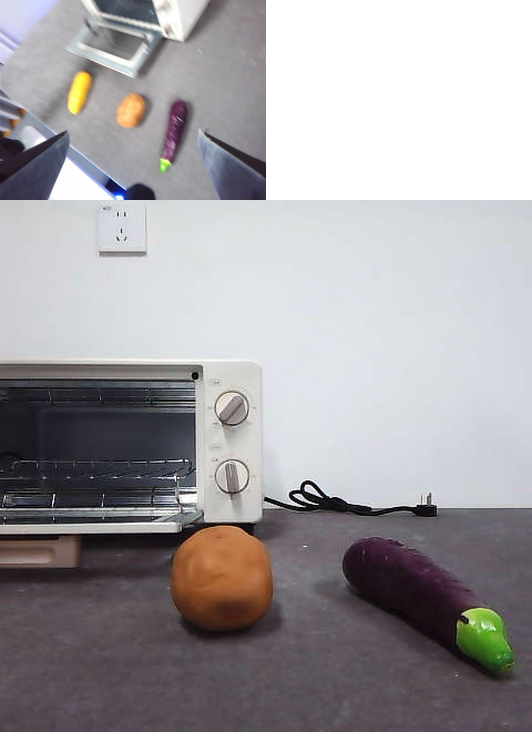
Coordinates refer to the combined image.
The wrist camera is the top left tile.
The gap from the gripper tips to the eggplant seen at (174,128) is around 30.3 cm.
